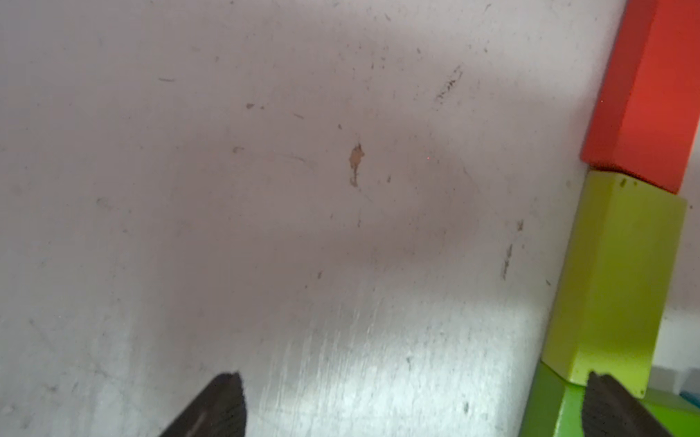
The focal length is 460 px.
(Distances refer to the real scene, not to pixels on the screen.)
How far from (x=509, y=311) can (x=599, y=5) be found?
0.319 ft

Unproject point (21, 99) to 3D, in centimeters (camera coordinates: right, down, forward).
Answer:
(-7.3, -2.6, 11.2)

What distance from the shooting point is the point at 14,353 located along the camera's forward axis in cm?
12.1

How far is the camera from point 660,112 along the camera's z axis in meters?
0.130

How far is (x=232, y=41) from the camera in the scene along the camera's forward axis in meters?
0.117

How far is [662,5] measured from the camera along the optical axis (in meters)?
0.125

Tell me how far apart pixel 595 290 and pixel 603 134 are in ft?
0.145

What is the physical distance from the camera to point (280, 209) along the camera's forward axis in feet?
0.415

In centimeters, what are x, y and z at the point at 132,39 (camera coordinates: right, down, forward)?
(-5.1, -4.1, 11.4)

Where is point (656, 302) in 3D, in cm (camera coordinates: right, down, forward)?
(9.4, 2.4, 13.7)

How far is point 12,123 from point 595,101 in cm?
15.8

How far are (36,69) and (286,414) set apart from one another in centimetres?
10.0

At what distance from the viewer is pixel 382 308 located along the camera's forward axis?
136 millimetres

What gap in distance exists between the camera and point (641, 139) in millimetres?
130

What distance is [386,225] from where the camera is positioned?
132mm

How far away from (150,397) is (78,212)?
0.045 meters

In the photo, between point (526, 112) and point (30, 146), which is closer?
point (30, 146)

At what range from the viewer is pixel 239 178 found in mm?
123

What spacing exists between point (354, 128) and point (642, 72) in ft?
0.292
